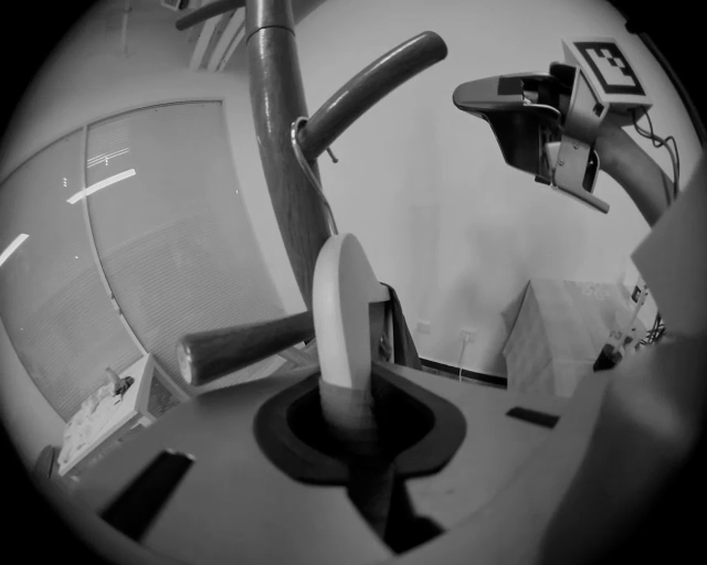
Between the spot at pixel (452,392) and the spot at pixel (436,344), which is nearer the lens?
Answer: The nearer one is the spot at pixel (452,392).
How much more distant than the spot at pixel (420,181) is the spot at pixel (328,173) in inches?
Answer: The spot at pixel (328,173) sits 7.0 inches further back.
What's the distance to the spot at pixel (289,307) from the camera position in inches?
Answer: I'd estimate 51.0 inches.
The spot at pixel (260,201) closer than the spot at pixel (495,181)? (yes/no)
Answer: No.
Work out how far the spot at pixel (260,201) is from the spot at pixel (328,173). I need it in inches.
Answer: Estimated: 24.5 inches.
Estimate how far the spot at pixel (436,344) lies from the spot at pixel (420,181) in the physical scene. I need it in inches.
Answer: Roughly 35.1 inches in a straight line.
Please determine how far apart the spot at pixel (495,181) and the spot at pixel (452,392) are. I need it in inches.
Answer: Looks like 28.7 inches.
